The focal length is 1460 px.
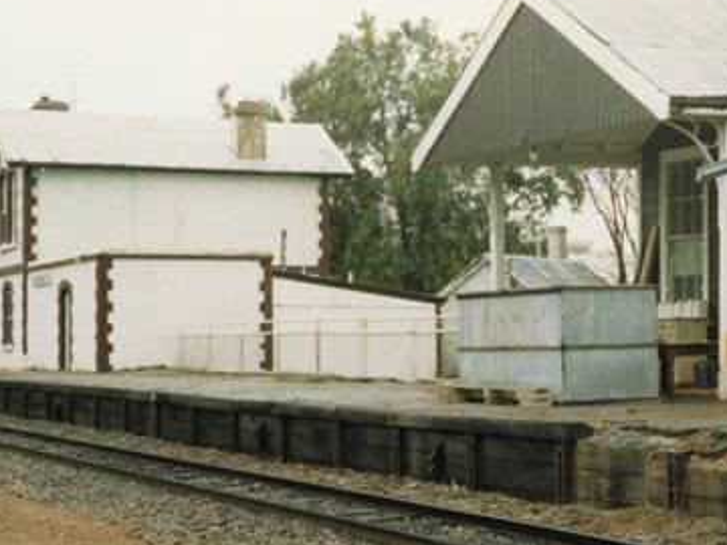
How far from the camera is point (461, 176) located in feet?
195

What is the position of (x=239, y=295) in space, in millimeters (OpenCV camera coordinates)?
(-2971, 559, 35354)

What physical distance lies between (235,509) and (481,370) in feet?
16.4

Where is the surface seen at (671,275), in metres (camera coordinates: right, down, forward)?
(4.01, 0.04, 18.88)

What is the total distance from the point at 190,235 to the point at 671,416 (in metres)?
30.0

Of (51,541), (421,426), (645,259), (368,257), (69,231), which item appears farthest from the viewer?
(368,257)

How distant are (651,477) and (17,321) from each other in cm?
3142

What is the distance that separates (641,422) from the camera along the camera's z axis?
11.4 metres

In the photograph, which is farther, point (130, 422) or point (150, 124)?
point (150, 124)

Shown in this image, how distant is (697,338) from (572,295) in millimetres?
3892

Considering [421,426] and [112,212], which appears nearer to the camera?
[421,426]

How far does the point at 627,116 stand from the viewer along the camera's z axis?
1583 centimetres

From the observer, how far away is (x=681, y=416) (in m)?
12.0

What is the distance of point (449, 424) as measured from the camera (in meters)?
12.9

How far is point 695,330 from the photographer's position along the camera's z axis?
706 inches

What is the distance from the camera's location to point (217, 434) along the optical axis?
1821 centimetres

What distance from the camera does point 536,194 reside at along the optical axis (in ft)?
186

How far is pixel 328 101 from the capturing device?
60240mm

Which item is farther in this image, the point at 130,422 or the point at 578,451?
the point at 130,422

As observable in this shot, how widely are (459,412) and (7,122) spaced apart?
2858 cm

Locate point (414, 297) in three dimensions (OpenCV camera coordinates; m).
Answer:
(1.37, 0.67, 38.79)

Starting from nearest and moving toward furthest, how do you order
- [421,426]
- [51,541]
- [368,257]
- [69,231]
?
[51,541]
[421,426]
[69,231]
[368,257]

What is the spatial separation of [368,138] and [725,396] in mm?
45633
